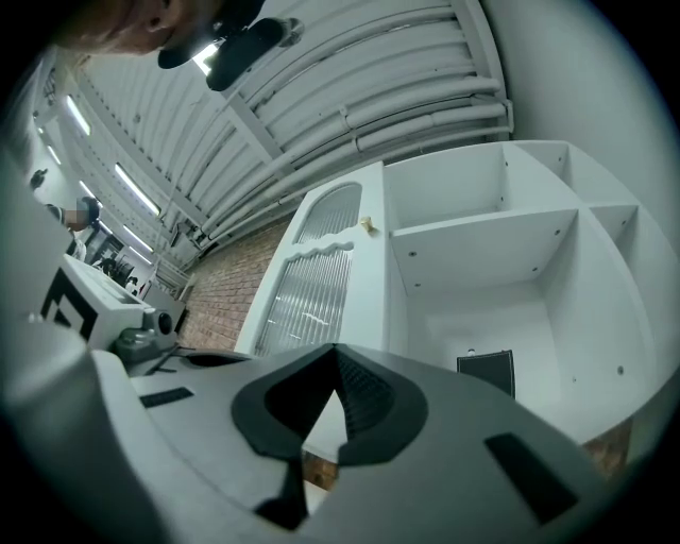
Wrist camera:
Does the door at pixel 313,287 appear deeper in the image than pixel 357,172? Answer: no
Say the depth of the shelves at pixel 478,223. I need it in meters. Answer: 0.209
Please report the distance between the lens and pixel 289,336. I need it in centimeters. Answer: 25.4
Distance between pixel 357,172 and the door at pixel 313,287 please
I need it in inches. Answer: 15.7
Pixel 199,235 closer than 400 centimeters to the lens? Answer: yes
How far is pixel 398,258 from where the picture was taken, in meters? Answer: 0.316
